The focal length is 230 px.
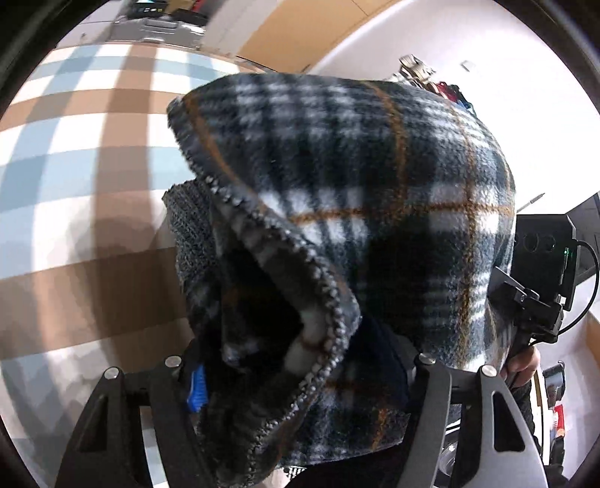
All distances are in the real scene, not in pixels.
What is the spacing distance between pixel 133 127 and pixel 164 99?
0.261ft

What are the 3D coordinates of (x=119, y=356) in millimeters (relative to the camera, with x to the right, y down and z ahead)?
(-148, 82, 134)

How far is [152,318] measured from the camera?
16.6 cm

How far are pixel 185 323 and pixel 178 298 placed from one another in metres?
0.02

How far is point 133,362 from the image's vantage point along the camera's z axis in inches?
5.52

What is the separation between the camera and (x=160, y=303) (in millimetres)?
176

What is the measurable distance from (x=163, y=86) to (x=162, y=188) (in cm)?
20.3

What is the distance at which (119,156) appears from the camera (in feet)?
0.59

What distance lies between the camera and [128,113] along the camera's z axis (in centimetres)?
19.3

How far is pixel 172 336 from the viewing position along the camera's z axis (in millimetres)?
172

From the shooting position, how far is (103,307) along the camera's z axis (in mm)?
138

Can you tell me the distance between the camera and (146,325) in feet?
0.53

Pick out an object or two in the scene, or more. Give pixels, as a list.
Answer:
- grey knit cuff [187, 225]
- zipper [300, 247]
- checked sheet [75, 169]
- fleece [375, 180]

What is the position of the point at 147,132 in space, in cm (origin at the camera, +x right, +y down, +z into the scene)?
(-18.6, -15.0, 20.9)

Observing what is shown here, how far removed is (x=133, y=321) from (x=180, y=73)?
394mm
